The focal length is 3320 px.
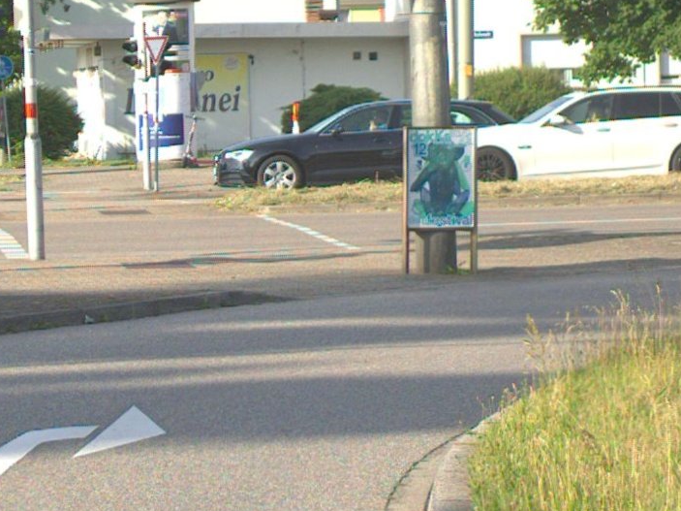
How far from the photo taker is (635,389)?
588 inches

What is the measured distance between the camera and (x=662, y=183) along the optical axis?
42.3 m

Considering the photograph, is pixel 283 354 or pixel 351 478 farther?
pixel 283 354

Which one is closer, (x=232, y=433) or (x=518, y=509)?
(x=518, y=509)

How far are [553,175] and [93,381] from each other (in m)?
26.0

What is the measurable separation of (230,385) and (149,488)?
4.72m

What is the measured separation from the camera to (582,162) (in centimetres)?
4708

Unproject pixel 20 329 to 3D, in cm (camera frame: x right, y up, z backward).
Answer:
(-215, -49, -2229)

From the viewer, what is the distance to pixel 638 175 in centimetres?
4384

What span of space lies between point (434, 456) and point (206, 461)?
1.04m

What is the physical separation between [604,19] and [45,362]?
53.1m

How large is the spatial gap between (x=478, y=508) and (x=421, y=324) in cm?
1081

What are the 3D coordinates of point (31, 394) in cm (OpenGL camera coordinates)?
(-166, -74, -1783)

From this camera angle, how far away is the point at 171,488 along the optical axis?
1372cm

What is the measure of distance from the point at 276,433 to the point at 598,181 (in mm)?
26847

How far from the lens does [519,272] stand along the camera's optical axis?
1117 inches

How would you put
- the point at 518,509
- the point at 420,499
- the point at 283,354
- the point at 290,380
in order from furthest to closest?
1. the point at 283,354
2. the point at 290,380
3. the point at 420,499
4. the point at 518,509

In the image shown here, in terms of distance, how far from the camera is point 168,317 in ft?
78.0

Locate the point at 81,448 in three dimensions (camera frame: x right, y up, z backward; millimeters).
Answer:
(-1178, -874, -15142)

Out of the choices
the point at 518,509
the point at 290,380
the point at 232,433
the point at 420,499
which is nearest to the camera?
the point at 518,509

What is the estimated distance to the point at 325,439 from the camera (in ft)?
50.8

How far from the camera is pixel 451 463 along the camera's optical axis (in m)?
14.7

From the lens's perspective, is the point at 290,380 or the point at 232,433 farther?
the point at 290,380
